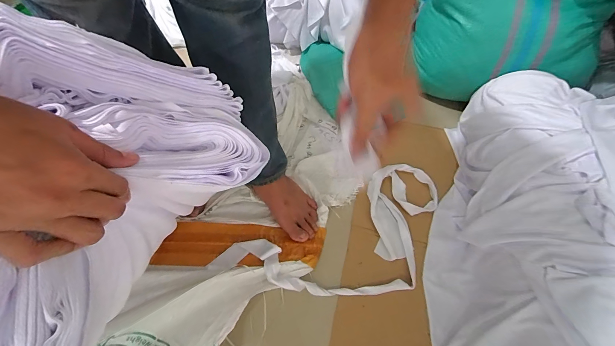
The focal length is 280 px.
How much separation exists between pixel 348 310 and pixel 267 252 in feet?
0.67

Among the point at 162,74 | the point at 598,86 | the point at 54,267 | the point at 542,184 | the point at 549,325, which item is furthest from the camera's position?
the point at 598,86

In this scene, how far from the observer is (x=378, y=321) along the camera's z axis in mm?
555

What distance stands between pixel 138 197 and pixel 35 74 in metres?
0.14

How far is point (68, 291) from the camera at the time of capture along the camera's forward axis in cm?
22.7

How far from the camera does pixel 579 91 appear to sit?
63.1 centimetres

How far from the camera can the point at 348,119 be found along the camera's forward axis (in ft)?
0.94

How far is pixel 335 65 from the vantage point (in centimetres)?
92.4

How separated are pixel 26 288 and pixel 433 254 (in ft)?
2.16

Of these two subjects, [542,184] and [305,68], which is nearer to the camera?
[542,184]

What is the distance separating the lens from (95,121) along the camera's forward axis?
0.890ft

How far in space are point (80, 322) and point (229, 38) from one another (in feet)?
1.19

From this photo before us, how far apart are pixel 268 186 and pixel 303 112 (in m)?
0.30

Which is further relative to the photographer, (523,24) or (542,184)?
(523,24)

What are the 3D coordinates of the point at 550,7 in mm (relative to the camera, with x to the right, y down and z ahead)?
(540, -367, 616)

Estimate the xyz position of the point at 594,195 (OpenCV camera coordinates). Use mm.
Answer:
(467, 37, 450)

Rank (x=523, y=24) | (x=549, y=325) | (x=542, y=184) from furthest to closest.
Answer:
(x=523, y=24)
(x=542, y=184)
(x=549, y=325)

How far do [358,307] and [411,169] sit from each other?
0.37 meters

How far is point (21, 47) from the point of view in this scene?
0.23m

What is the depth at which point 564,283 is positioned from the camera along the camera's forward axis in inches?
15.90

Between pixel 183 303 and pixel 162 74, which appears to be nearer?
pixel 162 74

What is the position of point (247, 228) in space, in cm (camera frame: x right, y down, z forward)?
(-14.5, 13.4, 66.3)

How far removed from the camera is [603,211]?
1.408ft
